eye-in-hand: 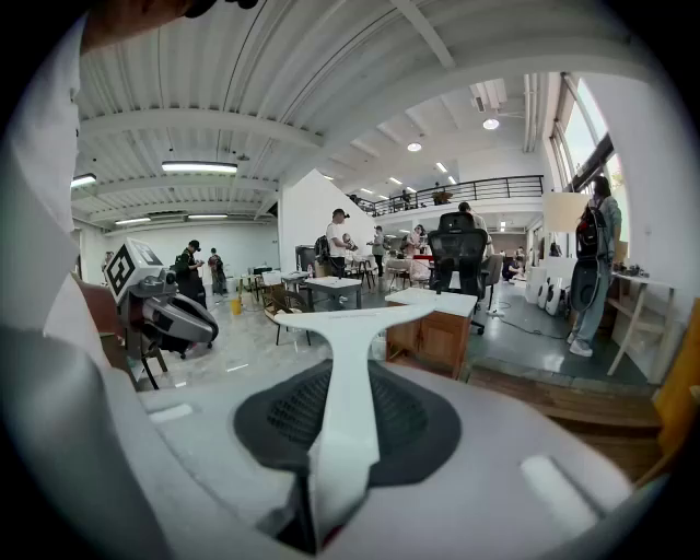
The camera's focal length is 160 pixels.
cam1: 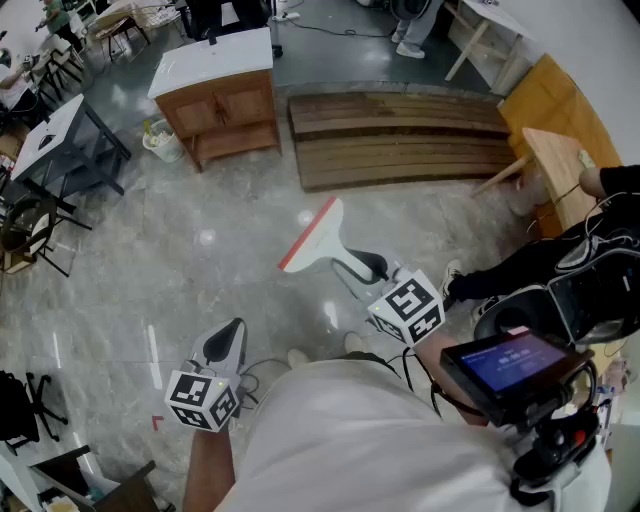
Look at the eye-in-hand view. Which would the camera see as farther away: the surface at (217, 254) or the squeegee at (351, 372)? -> the surface at (217, 254)
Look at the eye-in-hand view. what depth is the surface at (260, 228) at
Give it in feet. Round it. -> around 18 ft
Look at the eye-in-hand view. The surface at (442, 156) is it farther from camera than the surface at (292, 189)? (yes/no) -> yes
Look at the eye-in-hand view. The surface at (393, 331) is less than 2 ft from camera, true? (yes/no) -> no
